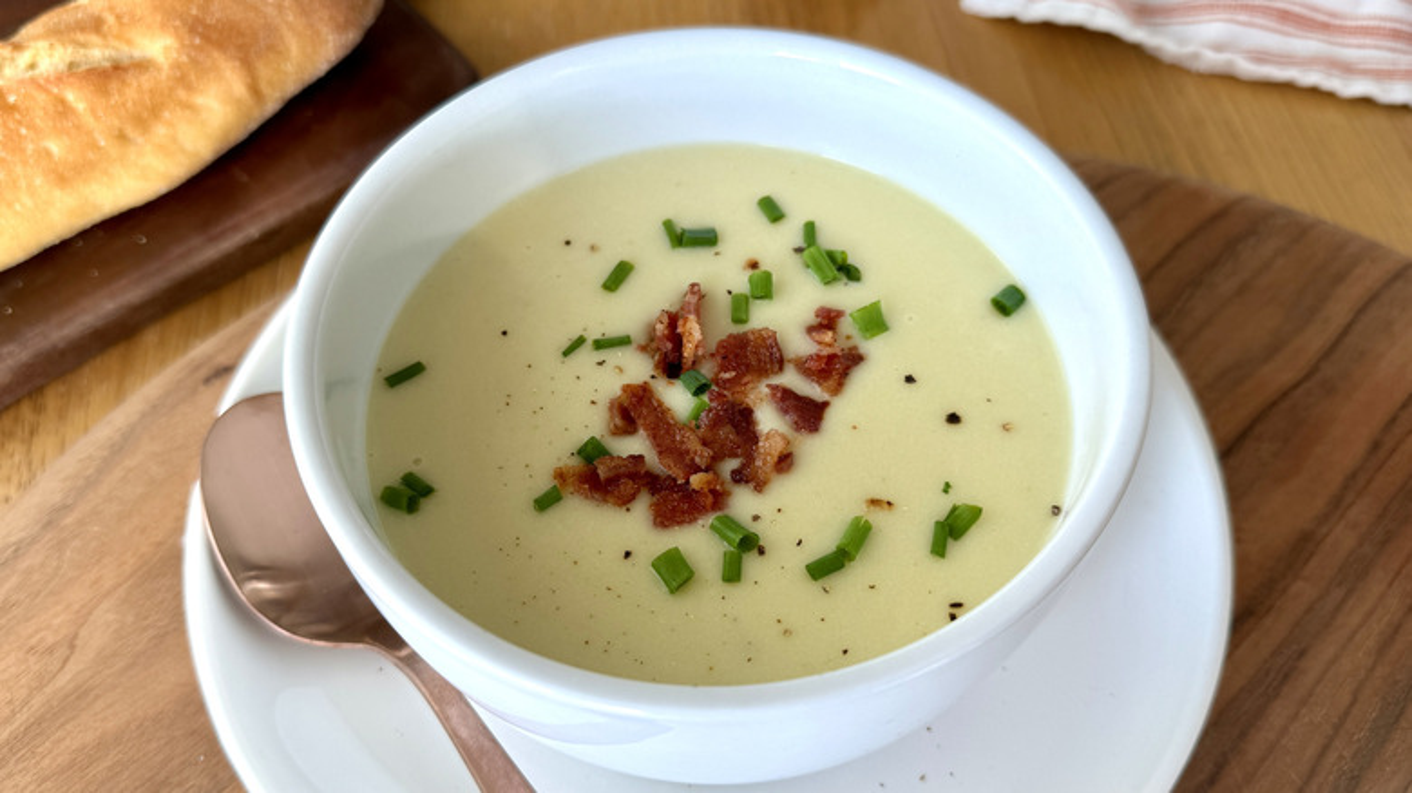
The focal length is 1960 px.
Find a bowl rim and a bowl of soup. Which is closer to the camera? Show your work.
Bowl rim: pixel (668, 694), depth ~ 28.4 cm
Bowl of soup: pixel (719, 399), depth ~ 34.6 cm
Compare the depths: 28.4 < 34.6
Closer to the camera: bowl rim
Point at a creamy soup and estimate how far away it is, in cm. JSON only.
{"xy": [857, 460], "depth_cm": 33.7}
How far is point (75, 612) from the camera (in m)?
0.358
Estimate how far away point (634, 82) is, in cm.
36.8
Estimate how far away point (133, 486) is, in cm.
37.6
